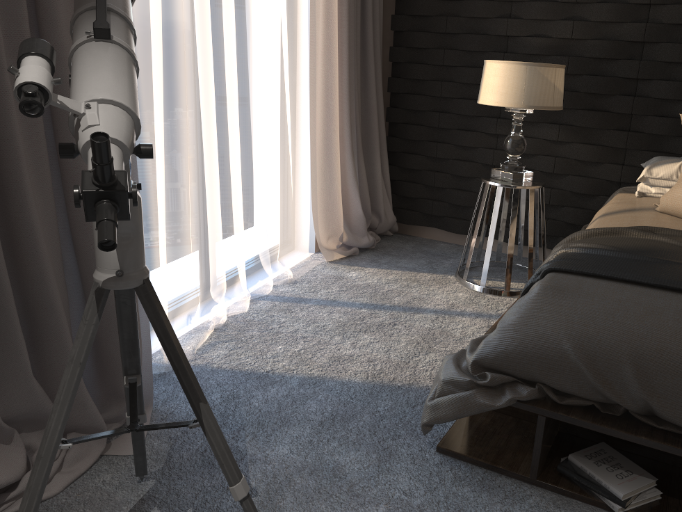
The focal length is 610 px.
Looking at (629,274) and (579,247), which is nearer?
(629,274)

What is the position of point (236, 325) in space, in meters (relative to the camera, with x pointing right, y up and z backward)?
(-0.47, -0.32, -2.85)

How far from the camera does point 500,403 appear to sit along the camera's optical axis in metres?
1.74

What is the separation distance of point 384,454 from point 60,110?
1.37 metres

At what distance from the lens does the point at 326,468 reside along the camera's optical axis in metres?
1.88

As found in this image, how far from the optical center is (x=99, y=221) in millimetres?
826

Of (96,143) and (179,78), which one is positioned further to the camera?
(179,78)

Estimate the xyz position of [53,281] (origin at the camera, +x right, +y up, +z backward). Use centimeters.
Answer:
(-77, -7, -174)

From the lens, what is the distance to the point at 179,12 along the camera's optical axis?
2.29 m

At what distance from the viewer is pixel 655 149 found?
337 cm

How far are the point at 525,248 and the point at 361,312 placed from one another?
4.97 ft

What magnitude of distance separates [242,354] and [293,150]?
1.29 meters

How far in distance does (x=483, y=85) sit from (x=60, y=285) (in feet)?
7.49

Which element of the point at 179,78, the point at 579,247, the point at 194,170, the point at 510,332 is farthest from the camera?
the point at 194,170

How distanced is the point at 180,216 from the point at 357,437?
1133 mm

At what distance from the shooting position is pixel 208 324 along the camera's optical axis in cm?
283

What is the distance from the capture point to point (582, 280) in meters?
1.86

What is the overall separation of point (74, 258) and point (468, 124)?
2.73 m

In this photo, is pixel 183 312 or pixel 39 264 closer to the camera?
pixel 39 264

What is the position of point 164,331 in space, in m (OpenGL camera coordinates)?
(-0.35, -0.15, -1.27)

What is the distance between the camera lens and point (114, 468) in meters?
1.88

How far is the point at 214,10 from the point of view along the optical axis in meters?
2.51

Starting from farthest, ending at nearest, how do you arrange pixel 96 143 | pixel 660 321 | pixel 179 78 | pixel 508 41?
pixel 508 41 → pixel 179 78 → pixel 660 321 → pixel 96 143
